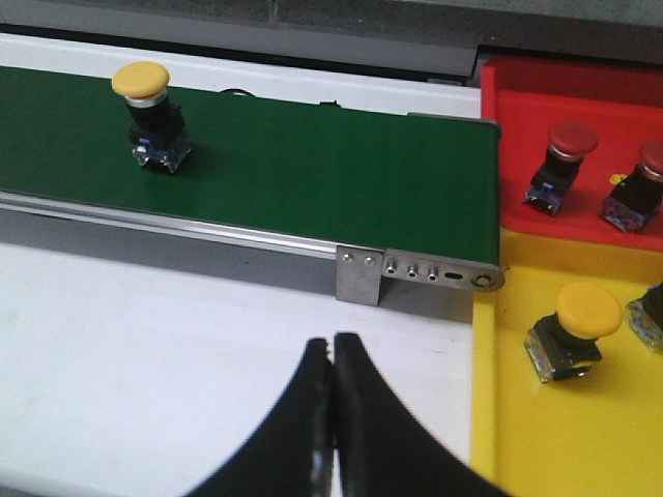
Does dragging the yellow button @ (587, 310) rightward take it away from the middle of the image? Yes.
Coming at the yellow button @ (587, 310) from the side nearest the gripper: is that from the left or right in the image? Left.
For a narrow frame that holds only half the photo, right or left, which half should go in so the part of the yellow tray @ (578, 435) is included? Right.
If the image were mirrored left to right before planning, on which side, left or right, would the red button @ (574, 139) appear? Left.
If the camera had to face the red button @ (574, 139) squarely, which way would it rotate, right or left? Right.
